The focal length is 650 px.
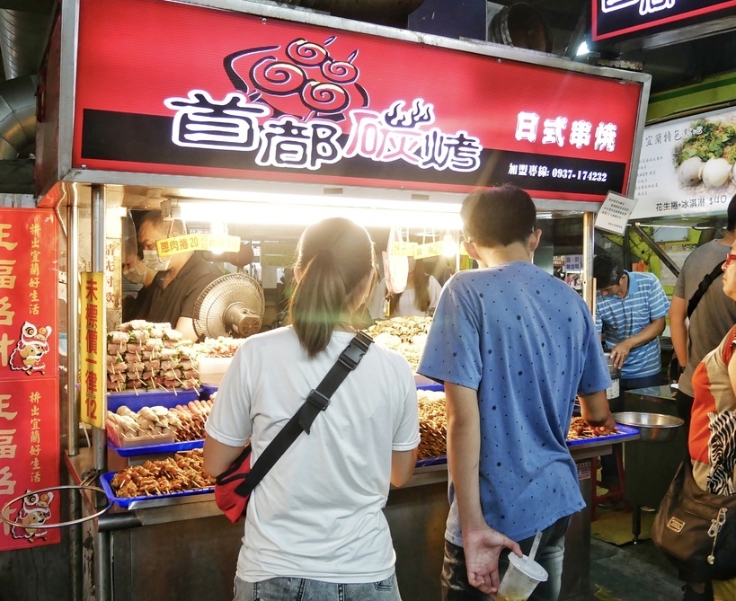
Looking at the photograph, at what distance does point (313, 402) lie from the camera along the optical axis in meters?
2.14

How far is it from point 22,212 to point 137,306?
2.94 meters

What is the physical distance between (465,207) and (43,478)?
2929 mm

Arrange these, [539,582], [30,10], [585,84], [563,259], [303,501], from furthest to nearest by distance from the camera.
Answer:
[563,259]
[30,10]
[585,84]
[539,582]
[303,501]

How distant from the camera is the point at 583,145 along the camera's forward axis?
176 inches

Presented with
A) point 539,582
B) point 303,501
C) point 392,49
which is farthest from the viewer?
point 392,49

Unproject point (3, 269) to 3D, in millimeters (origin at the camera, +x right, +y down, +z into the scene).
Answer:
(-2061, -179, 3634)

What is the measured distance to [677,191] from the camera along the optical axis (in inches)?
267

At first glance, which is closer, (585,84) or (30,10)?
(585,84)

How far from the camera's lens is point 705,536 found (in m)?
3.13

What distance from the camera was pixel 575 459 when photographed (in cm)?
426

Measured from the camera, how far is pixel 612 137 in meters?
4.61

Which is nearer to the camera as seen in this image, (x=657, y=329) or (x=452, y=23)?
(x=452, y=23)

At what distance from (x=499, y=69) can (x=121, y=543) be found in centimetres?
334

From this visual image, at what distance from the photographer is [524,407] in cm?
254

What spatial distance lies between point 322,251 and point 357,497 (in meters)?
0.85

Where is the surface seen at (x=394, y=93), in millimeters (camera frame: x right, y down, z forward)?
(153, -1175, 3642)

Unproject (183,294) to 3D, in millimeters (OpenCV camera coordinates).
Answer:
(-1695, -60, 5939)

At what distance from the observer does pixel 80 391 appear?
3.75m

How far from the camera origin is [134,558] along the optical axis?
3.09m

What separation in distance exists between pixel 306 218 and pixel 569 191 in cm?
183

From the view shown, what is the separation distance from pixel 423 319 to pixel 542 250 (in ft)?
4.26

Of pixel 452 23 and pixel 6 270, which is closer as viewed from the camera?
pixel 6 270
